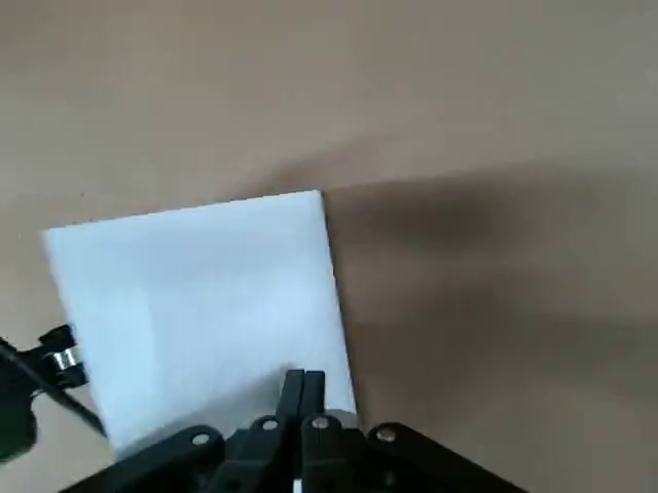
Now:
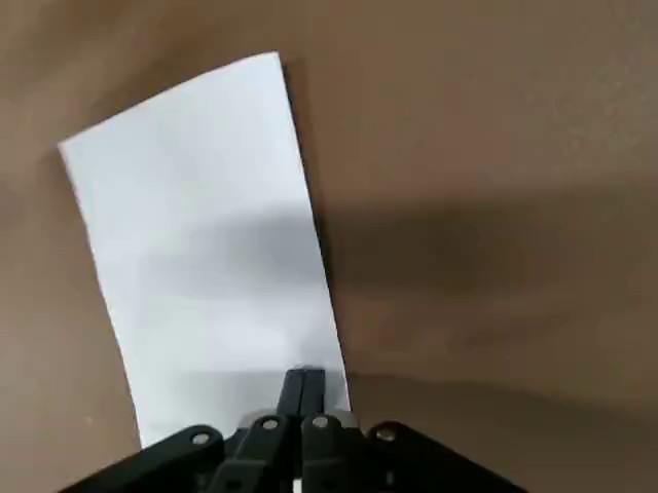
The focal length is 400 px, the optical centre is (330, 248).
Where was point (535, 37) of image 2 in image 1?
[447, 206]
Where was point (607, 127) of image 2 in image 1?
[484, 259]
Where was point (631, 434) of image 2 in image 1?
[505, 421]
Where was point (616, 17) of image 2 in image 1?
[485, 204]
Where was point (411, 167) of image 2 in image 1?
[385, 266]
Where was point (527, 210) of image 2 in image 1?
[448, 297]
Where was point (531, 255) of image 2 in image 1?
[451, 321]
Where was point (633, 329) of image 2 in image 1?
[503, 365]
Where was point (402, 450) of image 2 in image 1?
on the gripper
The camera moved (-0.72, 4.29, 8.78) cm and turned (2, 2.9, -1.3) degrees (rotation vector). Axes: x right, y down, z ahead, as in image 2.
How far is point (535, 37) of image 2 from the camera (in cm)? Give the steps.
Match in image 1: (447, 206)
Lens distortion: small
With the camera's turn undone = (447, 206) rotated by (-2, -2.9, 1.3) degrees = (426, 223)
Shift in y = 223 − 37 = 186 px
Pixels from centre = 223 − 248 = -25 px
Depth = (focal length × move down − pixels from centre × move ahead) ÷ shift = (400 × 4.29 − (-25) × 8.78) ÷ 186 = (1716 − (-219.5)) ÷ 186 = 1935.5 ÷ 186 = 10.4 cm
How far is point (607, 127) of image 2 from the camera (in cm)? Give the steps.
Match in image 1: (484, 259)
Lens distortion: small
With the camera's turn undone = (484, 259) rotated by (-2, -2.9, 1.3) degrees = (461, 276)
Shift in y = 276 − 127 = 149 px
Pixels from centre = 276 − 248 = 28 px
Depth = (focal length × move down − pixels from centre × move ahead) ÷ shift = (400 × 4.29 − 28 × 8.78) ÷ 149 = (1716 − 245.84) ÷ 149 = 1470.16 ÷ 149 = 9.9 cm
